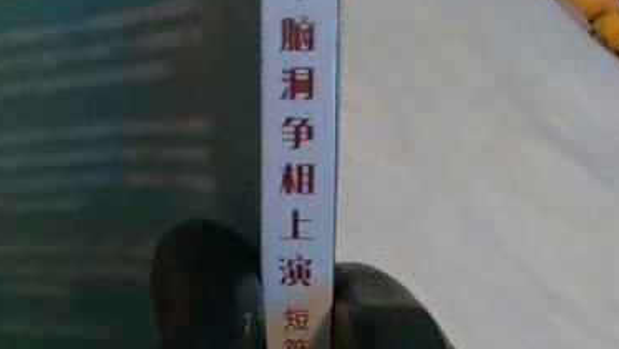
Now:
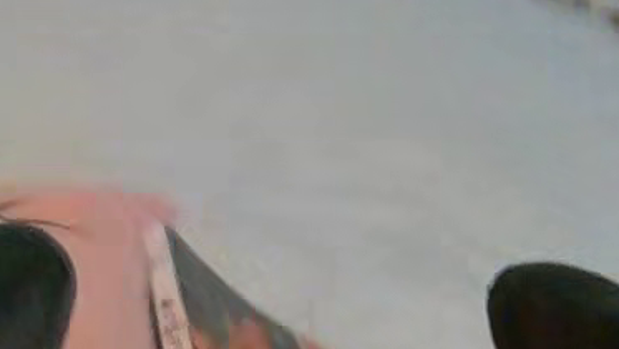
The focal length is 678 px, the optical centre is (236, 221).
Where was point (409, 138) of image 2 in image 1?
hidden
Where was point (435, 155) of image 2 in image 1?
hidden
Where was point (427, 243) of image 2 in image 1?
hidden
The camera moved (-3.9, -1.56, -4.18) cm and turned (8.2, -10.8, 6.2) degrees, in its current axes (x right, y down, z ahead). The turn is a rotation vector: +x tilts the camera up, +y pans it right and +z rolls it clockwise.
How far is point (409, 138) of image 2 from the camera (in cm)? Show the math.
Match in image 1: hidden, so can't triangulate
Estimated depth ≈ 53.7 cm
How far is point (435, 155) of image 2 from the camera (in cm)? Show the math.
Match in image 1: hidden, so can't triangulate
Estimated depth ≈ 52.1 cm
